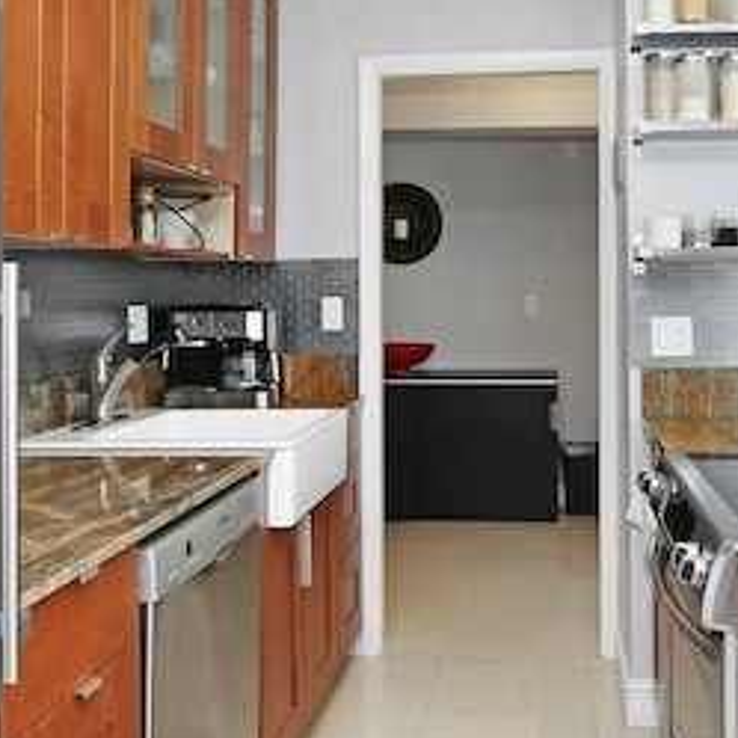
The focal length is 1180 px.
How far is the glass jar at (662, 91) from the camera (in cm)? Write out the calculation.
Edge pixels: (659, 53), (659, 122)
Real size: about 18.2 cm
Size in the image = 122 - 53 = 69 px
Distance = focal length * real size / size in the image = 1180 * 18.2 / 69 = 311.2 cm
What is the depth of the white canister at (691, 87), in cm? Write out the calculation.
Edge pixels: (693, 52), (693, 122)
Real size: about 18.4 cm
Size in the image = 122 - 52 = 70 px
Distance = focal length * real size / size in the image = 1180 * 18.4 / 70 = 310.2 cm
